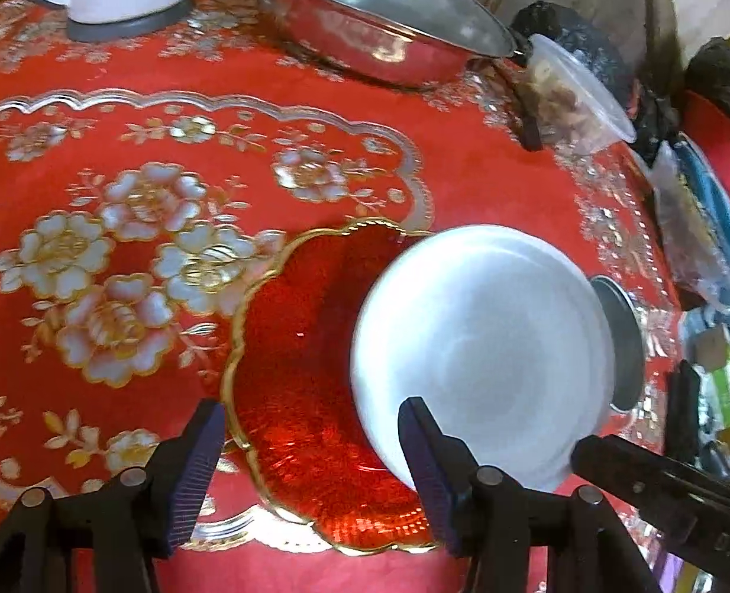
Query: Which is closest to the camera between point (212, 507) and point (546, 126)? Tell me briefly.
Result: point (212, 507)
Query: Can you tell how far point (238, 588) is from the camera? Round it. Tell me briefly.
Result: Estimated at 12 cm.
Query: Estimate the distance between the camera and point (175, 326). Round it. Tell me briefly.
Result: Roughly 16 cm from the viewpoint.
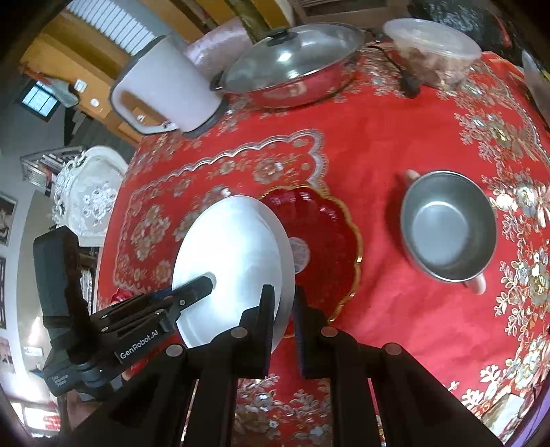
Query: Which is closest to the camera between point (224, 184) and point (285, 82)? Tell me briefly.
Result: point (285, 82)
Query: Can you tell how far point (321, 326) is from the camera? Round it. Tell me briefly.
Result: Estimated at 8 cm.
Query: Estimate the distance between the camera and point (429, 156). Round it. Tell me briefly.
Result: Roughly 20 cm from the viewpoint.
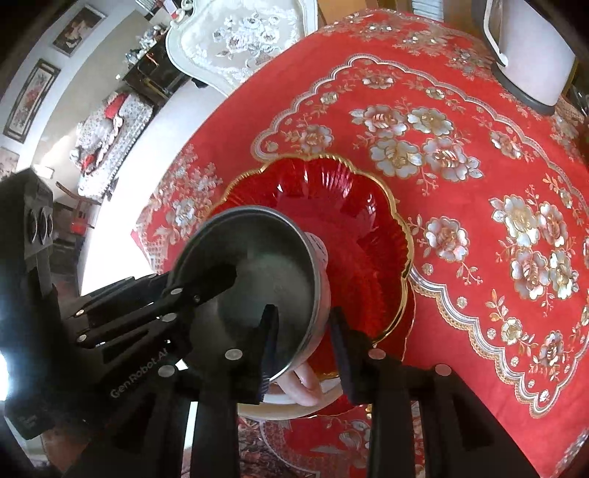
Query: Which is closest to the camera between point (208, 87) and point (433, 339)? Tell me briefly.
Result: point (433, 339)
Query: Can you tell how far point (131, 206) is from the camera? Round it. Tell me briefly.
Result: Estimated at 182 cm.
Query: Estimate the distance between the camera and point (293, 198). Round it. Tell me briefly.
Result: Roughly 18 cm from the viewpoint.
